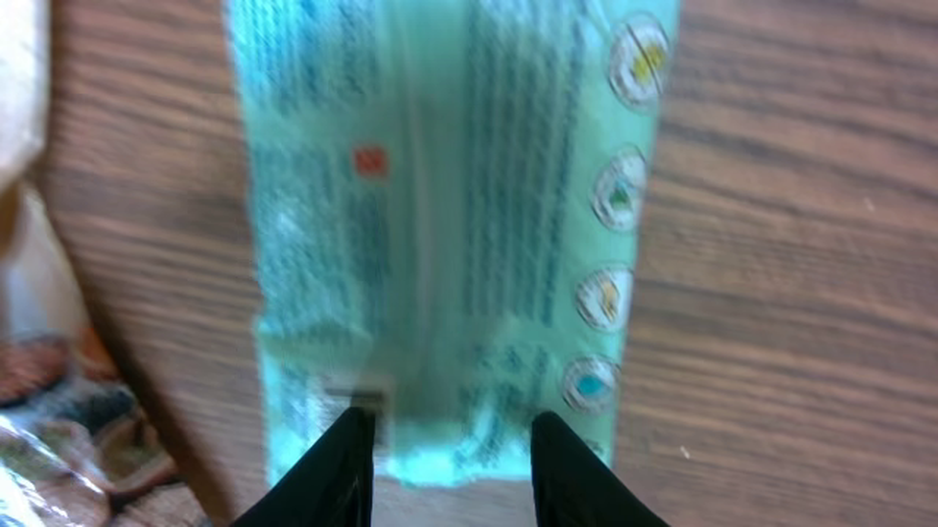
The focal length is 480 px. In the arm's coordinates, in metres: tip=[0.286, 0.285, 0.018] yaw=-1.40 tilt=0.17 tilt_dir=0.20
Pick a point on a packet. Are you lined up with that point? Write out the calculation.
Packet: at (90, 475)
Spot straight below the gripper: (464, 406)
Gap right in the picture ≈ -0.084 m
Gap up in the picture ≈ -0.017 m
Picture right, in the arm's axes = (cos(yaw), sin(yaw)) = (cos(-1.40), sin(-1.40)) = (0.170, -0.985)
Picture up, in the arm's axes = (-sin(yaw), cos(yaw)) = (0.985, 0.170)
Move = gap right × picture right + gap up × picture up = -0.084 × (0.170, -0.985) + (-0.017) × (0.985, 0.170) = (-0.031, 0.080) m
New position = tip + move = (0.286, 0.285) + (-0.031, 0.080) = (0.255, 0.365) m
Distance to move = √((-0.031)² + 0.080²) = 0.086 m
Lined up (within 0.02 m)? 0.086 ≥ 0.02, so no
